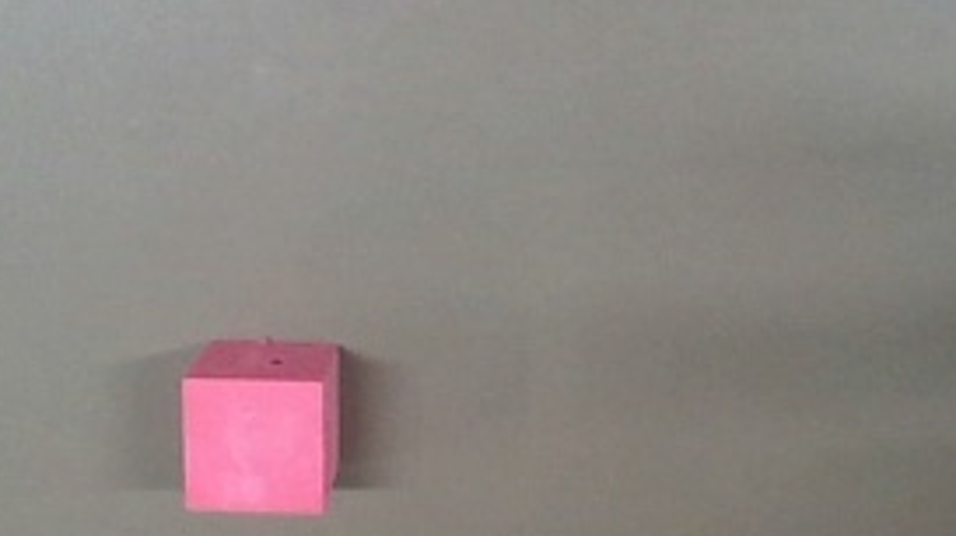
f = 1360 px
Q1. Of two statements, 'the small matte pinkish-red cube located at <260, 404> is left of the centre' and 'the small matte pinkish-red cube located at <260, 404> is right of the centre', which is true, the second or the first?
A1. the first

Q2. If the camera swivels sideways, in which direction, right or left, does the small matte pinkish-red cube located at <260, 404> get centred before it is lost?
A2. left

